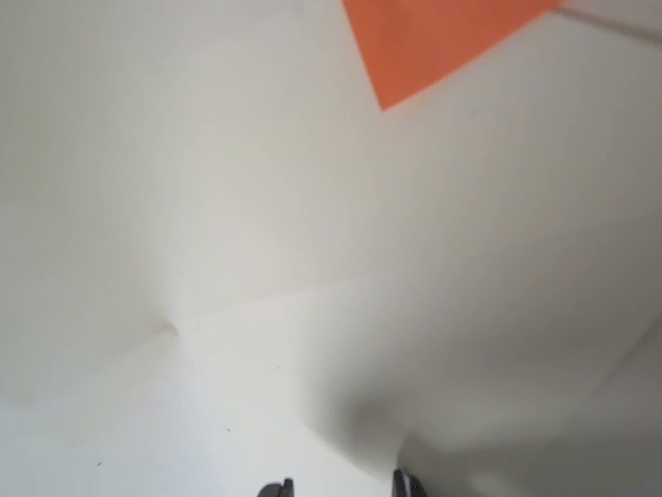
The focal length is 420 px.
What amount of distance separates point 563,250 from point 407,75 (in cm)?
3.5

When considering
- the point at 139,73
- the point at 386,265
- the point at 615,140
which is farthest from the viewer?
the point at 139,73

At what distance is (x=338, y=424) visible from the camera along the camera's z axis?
0.102 meters

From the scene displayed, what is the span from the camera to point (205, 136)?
0.097m

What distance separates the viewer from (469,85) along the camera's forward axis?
0.214 feet

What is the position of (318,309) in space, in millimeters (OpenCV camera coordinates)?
(-3, 13, 94)

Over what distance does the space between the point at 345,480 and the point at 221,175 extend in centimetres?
7.7

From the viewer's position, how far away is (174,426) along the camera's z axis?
0.468 feet

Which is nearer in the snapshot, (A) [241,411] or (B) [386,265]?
(B) [386,265]

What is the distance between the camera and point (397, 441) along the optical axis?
93 millimetres

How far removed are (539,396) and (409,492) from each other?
36 millimetres

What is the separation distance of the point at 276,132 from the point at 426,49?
3.3 cm

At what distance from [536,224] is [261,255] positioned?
0.058m

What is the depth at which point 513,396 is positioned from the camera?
0.074 m

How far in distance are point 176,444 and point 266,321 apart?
0.074m

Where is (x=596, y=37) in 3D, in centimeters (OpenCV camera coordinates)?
(3.4, -2.5, 5.5)

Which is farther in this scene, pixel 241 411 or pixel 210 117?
pixel 241 411

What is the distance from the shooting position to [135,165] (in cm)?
11.2

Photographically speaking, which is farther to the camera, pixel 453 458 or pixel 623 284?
pixel 453 458

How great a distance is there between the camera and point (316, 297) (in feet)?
0.307

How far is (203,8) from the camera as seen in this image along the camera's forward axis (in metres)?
0.088

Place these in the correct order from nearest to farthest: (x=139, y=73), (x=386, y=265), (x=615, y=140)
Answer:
(x=615, y=140) → (x=386, y=265) → (x=139, y=73)

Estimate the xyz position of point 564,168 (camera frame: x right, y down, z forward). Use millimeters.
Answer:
(33, -10, 61)
